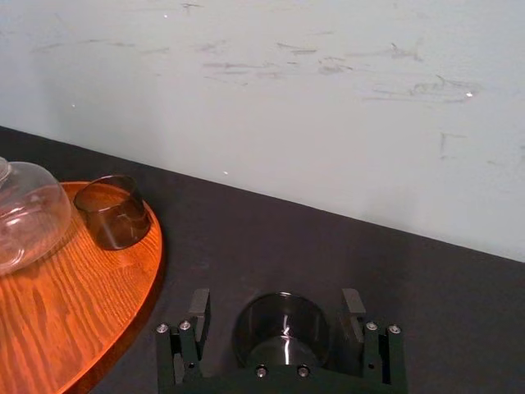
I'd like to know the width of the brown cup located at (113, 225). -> 62mm
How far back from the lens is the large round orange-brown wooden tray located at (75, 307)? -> 301mm
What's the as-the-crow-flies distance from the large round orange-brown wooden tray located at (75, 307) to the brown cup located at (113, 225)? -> 86mm
